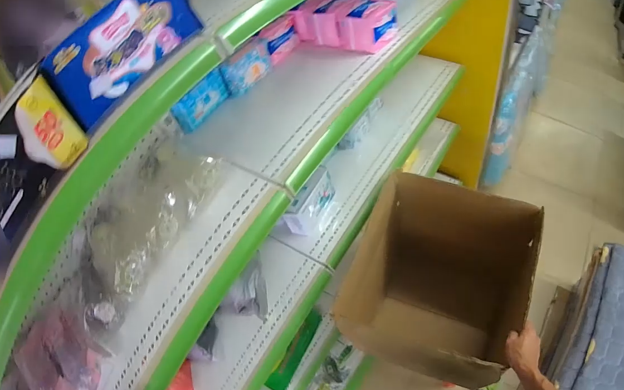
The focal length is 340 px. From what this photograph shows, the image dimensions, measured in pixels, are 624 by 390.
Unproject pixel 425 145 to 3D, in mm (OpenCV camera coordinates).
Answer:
(463, -211, 1351)

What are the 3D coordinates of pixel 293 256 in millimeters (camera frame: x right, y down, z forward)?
(-50, 153, 860)

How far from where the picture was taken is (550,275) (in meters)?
1.502

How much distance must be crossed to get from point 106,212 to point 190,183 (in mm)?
242

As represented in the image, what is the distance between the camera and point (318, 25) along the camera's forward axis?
765mm

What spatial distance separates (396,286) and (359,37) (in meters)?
1.015

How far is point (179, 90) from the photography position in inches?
13.10

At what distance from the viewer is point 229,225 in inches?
21.48

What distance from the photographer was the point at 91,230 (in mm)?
570

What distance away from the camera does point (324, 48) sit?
2.694 feet

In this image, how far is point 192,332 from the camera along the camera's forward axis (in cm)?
47.1

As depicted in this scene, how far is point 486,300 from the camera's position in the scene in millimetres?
1131

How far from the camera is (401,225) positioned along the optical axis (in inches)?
45.89

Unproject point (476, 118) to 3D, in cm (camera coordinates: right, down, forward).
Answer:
(69.6, -34.8, 134.3)

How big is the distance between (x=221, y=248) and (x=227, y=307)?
1.161ft
